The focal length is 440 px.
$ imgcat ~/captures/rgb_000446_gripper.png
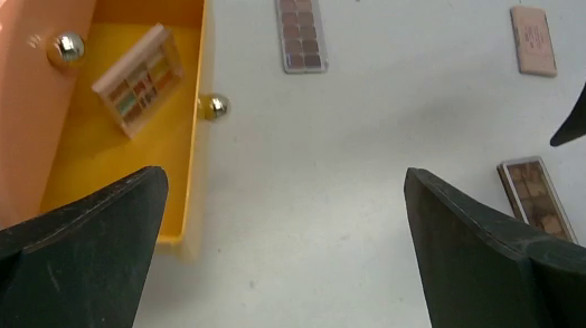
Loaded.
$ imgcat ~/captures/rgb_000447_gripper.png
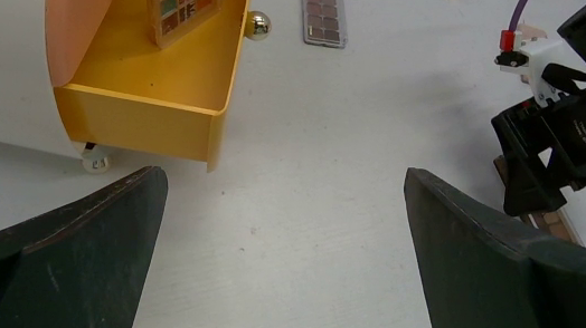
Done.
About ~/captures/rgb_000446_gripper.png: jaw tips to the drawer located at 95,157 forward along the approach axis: 0.12 metres
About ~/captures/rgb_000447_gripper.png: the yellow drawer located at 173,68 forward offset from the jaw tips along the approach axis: 0.17 metres
